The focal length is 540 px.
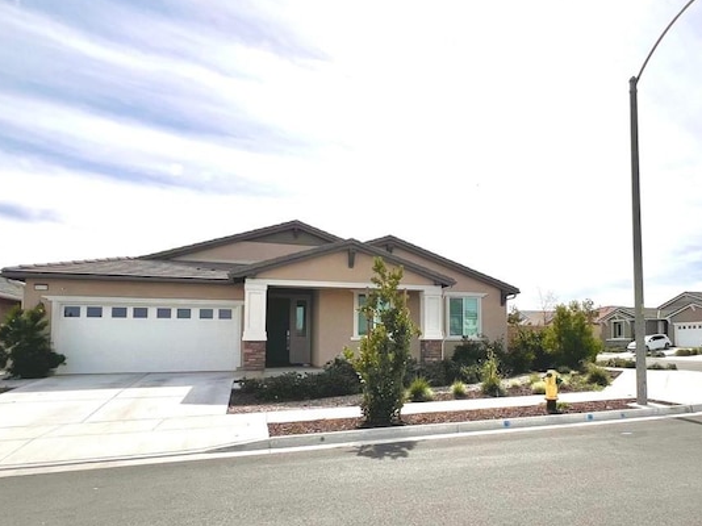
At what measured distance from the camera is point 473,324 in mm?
20425

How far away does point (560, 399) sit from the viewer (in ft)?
40.9

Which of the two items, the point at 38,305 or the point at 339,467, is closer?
the point at 339,467

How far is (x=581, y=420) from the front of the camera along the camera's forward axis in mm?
10333

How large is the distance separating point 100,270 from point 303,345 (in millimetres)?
7264

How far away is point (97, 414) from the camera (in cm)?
1051

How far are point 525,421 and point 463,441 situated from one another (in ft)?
6.37

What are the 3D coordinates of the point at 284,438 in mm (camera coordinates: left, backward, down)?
(1040, -8399, 2750)

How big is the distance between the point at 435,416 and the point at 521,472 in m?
3.56

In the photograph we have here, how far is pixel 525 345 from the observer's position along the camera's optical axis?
788 inches

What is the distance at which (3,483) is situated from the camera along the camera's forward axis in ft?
21.6

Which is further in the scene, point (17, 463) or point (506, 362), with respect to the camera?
point (506, 362)

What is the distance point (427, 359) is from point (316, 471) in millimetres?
11034

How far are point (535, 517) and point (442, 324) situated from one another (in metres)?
14.3

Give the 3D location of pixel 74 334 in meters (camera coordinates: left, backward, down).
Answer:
(8.59, -16.51, 2.23)

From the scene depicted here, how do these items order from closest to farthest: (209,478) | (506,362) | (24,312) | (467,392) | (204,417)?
(209,478), (204,417), (467,392), (24,312), (506,362)

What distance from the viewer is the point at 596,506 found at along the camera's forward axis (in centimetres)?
544

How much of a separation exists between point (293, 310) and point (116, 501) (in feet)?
45.0

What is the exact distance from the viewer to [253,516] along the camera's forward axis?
5268 millimetres

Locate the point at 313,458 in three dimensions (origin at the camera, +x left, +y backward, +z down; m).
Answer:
(0.52, -7.51, 2.73)

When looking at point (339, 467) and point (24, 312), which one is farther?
point (24, 312)

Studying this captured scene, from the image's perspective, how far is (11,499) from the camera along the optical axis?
594cm

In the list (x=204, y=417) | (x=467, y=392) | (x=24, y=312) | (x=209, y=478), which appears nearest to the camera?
(x=209, y=478)
